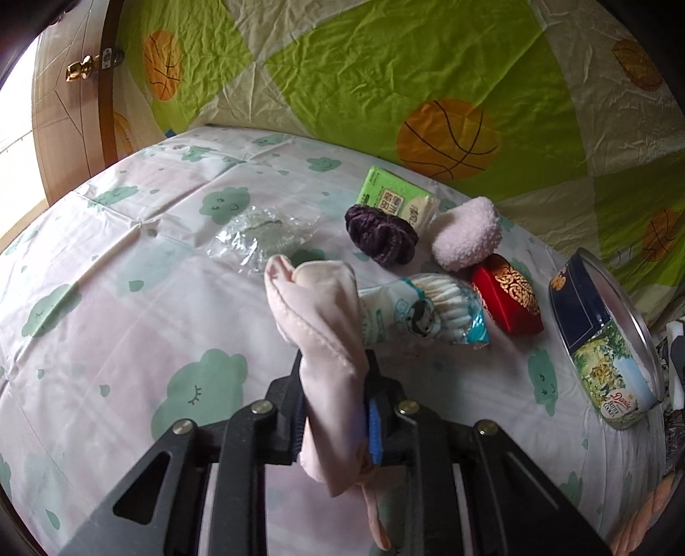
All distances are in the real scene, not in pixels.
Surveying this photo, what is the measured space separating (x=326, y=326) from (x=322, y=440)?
0.04 meters

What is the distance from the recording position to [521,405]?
144 millimetres

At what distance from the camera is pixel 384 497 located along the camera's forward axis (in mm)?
97

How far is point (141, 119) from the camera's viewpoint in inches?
16.02

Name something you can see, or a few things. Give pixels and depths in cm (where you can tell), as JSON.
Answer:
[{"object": "green basketball-print sheet", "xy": [385, 72], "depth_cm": 25.9}, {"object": "wooden door", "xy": [71, 111]}, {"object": "cloud-patterned tablecloth", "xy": [128, 299], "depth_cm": 13.4}]

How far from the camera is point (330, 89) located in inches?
11.80

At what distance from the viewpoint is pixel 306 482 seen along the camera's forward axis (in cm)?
9.7

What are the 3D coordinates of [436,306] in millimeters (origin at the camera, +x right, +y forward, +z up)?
(57, 139, -8)

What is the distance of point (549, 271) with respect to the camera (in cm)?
30.3

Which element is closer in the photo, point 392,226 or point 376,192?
point 392,226

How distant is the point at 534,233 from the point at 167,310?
546 mm

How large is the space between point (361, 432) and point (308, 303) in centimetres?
5.3

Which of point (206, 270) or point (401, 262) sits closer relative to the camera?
point (206, 270)

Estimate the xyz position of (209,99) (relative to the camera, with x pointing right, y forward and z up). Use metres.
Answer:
(-0.229, 0.339, 0.353)

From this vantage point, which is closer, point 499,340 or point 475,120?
point 499,340

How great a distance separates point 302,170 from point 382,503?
0.34 meters

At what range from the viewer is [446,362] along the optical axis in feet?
0.52

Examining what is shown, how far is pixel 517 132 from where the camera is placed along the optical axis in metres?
0.25
